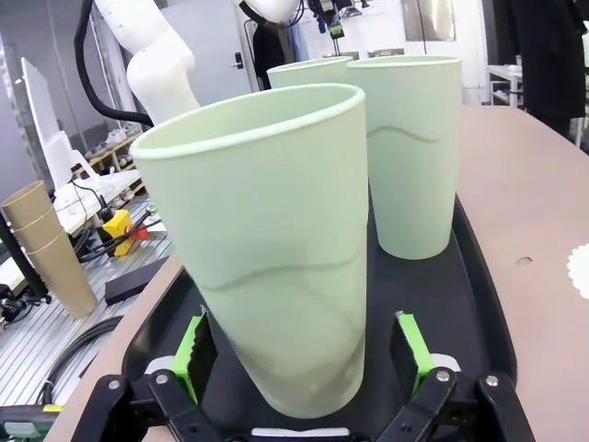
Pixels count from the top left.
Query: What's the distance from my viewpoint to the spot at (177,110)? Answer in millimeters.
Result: Its depth is about 597 millimeters.
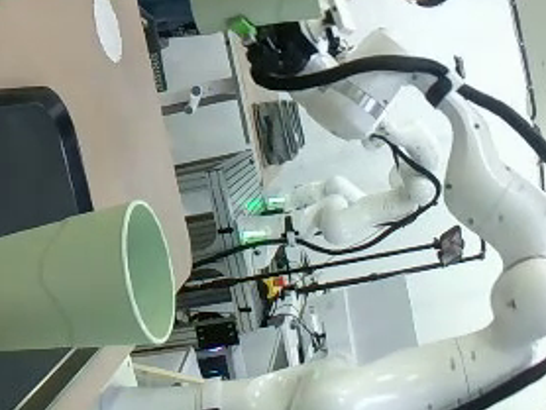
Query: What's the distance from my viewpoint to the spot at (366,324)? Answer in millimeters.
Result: Its depth is about 2473 millimeters.
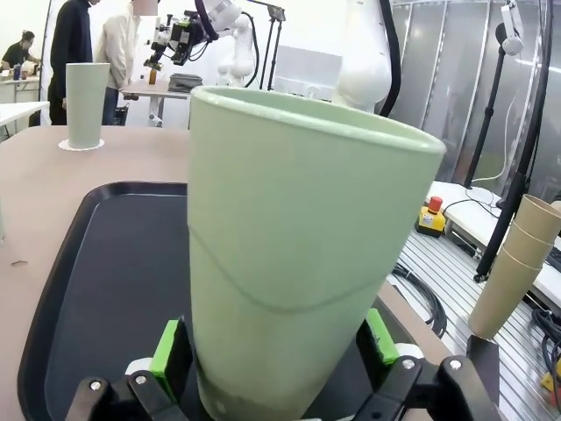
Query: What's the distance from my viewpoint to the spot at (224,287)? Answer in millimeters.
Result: Its depth is about 89 millimeters.
